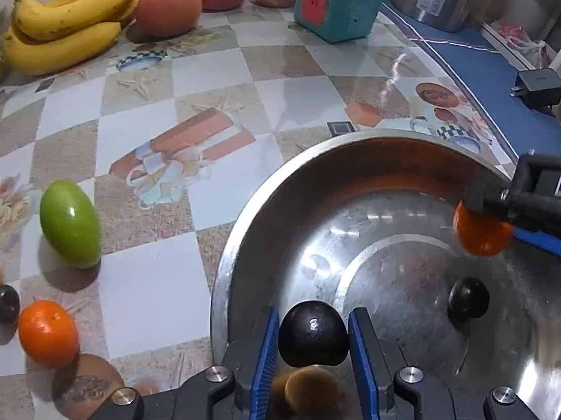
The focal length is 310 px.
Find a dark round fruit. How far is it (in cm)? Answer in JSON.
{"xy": [313, 332], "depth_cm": 11.1}
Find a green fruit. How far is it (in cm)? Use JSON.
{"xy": [68, 223], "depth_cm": 13.3}
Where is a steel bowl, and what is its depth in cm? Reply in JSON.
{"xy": [533, 363], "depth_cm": 16.5}
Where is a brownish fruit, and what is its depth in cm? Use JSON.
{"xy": [310, 388], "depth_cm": 13.1}
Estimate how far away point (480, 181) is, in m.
0.143
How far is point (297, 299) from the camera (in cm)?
16.9
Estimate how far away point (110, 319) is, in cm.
14.5
